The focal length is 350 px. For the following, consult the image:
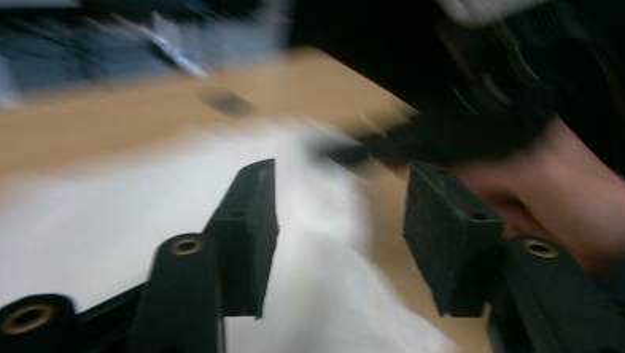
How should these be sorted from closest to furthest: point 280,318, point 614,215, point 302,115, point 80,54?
point 614,215 → point 280,318 → point 302,115 → point 80,54

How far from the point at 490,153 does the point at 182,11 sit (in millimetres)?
1314

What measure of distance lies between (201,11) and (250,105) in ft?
3.35

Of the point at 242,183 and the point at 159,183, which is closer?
the point at 242,183

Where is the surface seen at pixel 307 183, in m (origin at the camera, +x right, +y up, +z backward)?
(-0.005, -0.007, -0.343)

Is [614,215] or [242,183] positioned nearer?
[242,183]

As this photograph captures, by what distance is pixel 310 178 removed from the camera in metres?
0.35

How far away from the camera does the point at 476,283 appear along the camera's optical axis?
0.08m

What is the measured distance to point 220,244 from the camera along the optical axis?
75 millimetres

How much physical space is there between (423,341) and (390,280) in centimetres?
4.9

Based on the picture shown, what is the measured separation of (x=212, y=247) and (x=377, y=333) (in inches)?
7.93

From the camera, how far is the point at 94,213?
10.60 inches

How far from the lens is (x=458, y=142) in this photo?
178 mm

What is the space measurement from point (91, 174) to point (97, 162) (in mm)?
15

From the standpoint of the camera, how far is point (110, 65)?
1.68 m

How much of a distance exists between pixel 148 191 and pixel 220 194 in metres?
0.06

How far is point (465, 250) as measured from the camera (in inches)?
2.94

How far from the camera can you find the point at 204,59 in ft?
6.17

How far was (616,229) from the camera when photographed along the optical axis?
0.543 ft

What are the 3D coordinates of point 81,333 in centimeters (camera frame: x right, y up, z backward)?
(-3.9, -2.7, -5.7)

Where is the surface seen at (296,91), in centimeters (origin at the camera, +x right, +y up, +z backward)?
(-2.3, 12.1, -49.2)

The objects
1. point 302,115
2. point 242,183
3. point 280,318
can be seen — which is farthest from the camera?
point 302,115

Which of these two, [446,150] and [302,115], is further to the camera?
[302,115]
